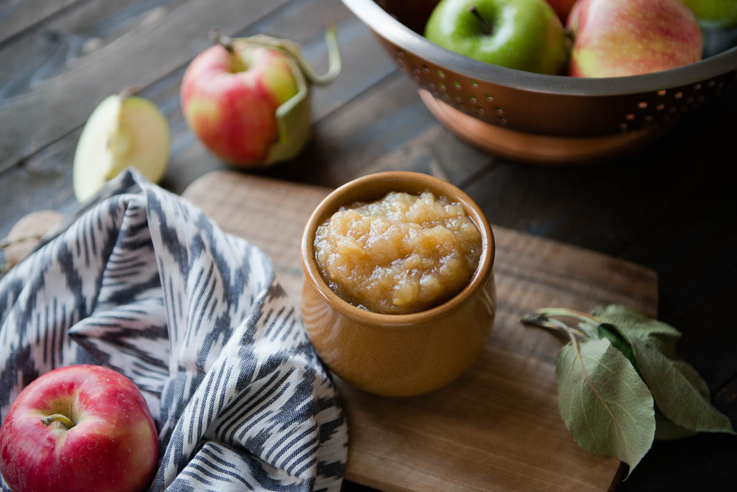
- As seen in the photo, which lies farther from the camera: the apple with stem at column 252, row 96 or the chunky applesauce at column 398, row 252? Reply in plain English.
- In this photo, of the apple with stem at column 252, row 96 and the chunky applesauce at column 398, row 252, the more distant one is the apple with stem.
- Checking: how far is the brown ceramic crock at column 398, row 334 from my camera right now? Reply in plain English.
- The brown ceramic crock at column 398, row 334 has a depth from the camera of 457 mm.
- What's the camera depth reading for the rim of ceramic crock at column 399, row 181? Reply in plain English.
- The rim of ceramic crock at column 399, row 181 appears at a camera distance of 497 mm.
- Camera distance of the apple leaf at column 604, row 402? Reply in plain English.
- The apple leaf at column 604, row 402 appears at a camera distance of 474 mm.
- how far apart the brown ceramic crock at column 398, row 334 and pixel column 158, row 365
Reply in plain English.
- Measured point to point, the brown ceramic crock at column 398, row 334 and pixel column 158, row 365 are 148 mm apart.
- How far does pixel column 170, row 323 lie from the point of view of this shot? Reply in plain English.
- The camera sees pixel column 170, row 323 at a depth of 524 mm.
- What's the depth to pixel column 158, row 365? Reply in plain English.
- From the viewpoint of this photo, pixel column 158, row 365 is 529 mm away.
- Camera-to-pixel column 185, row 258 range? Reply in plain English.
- By my estimate, pixel column 185, row 258 is 528 mm from the camera.
